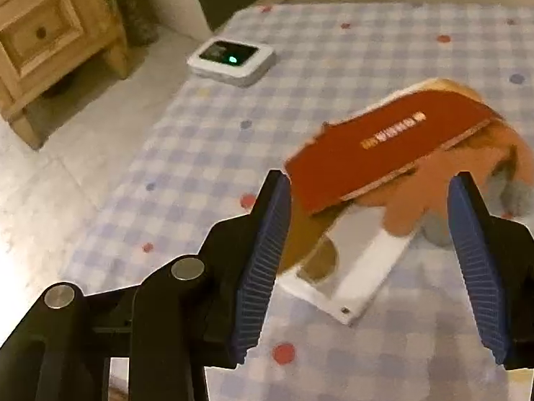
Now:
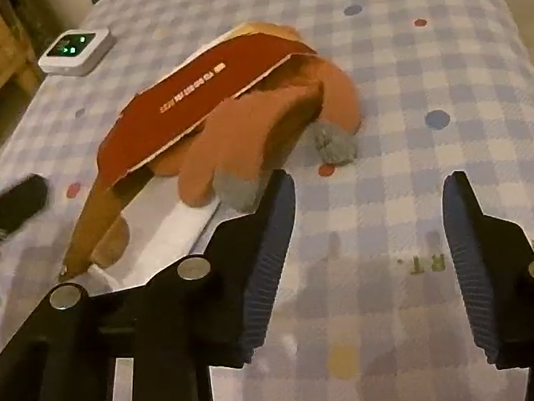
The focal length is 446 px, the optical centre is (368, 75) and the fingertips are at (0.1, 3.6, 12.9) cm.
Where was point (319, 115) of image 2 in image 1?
[514, 175]
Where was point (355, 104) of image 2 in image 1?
[533, 168]
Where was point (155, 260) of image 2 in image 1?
[361, 280]
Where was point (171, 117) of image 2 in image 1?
[376, 153]
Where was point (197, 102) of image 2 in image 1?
[402, 145]
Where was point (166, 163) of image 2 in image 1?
[373, 195]
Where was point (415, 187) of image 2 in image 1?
out of view
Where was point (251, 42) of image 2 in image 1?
[447, 99]
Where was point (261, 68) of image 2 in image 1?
[463, 126]
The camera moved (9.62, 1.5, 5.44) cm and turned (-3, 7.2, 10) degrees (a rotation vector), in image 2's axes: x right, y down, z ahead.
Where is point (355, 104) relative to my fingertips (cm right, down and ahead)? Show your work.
In image 1: (533, 168)
Lens distortion: too large to triangulate
Depth by eye ≈ 25.7 cm
Right of the camera = (x − centre x) × depth / focal length = (355 − 368) × 25.7 / 446 = -0.7 cm
Down from the camera = (y − centre y) × depth / focal length = (104 − 75) × 25.7 / 446 = 1.7 cm
Offset = (right, down, depth) − fingertips = (-0.7, 1.7, 25.7) − (0.1, 3.6, 12.9) = (-0.8, -1.9, 12.8) cm
Between the fingers? no
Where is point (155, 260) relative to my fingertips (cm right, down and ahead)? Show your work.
In image 1: (361, 280)
Lens distortion: too large to triangulate
Depth by eye ≈ 20.0 cm
Right of the camera ≈ -11.2 cm
Down from the camera ≈ 9.7 cm
Offset = (right, down, depth) − fingertips = (-11.2, 9.7, 20.0) − (0.1, 3.6, 12.9) = (-11.3, 6.1, 7.1) cm
Between the fingers? no
